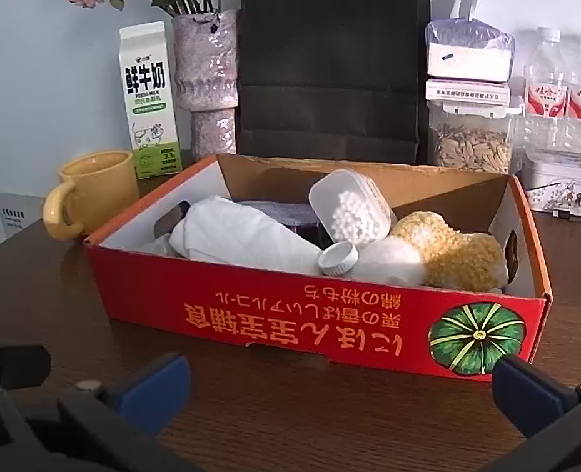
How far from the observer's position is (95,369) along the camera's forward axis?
31.3cm

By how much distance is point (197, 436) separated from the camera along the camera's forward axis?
0.255m

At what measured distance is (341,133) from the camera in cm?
60.9

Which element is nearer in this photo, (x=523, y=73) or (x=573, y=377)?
(x=573, y=377)

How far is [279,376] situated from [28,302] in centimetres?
27.1

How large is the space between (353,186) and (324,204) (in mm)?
26

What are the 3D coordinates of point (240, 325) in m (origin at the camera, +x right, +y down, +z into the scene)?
(-0.035, 0.061, 0.316)

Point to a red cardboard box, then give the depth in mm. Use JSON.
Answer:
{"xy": [317, 319], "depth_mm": 290}

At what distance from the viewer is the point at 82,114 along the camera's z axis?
0.935 metres

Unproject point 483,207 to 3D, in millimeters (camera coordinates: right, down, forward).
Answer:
(195, -30, 446)

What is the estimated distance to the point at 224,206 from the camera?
36.1cm

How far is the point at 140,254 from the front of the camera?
1.031ft

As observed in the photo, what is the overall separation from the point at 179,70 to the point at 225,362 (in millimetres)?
492

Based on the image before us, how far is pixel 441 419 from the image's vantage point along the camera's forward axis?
0.252 meters

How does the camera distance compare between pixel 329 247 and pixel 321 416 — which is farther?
pixel 329 247

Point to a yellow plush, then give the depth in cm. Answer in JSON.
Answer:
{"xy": [454, 251], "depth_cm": 33.5}

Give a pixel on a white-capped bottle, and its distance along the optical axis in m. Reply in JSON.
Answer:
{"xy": [342, 260], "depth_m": 0.338}

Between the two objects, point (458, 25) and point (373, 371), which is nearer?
point (373, 371)

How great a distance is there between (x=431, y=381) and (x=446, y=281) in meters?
0.084

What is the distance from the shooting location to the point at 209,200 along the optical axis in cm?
36.5
